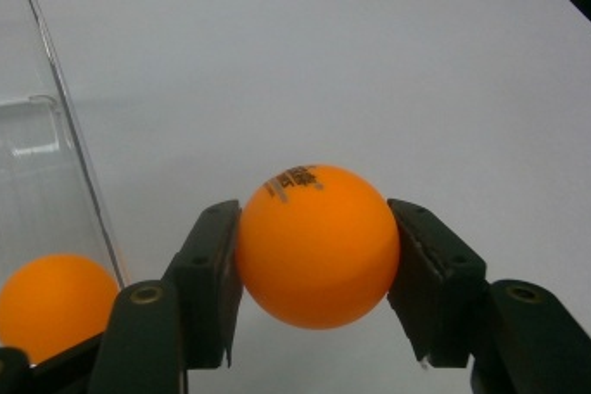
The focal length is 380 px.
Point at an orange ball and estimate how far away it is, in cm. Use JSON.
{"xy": [318, 230], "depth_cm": 6.5}
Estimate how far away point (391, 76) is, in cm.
29.7
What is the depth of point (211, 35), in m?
0.265
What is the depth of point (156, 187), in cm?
20.1
